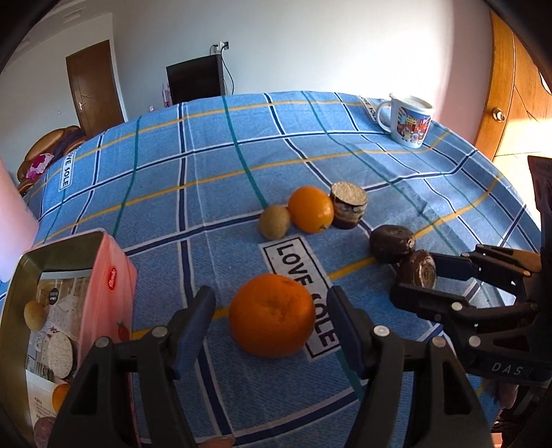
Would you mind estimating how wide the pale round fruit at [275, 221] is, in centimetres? 2.4 centimetres.
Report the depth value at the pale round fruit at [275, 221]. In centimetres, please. 15.8 centimetres.
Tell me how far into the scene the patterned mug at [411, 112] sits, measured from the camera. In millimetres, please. 270 millimetres.
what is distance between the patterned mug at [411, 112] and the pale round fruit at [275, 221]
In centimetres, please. 34.9 centimetres.
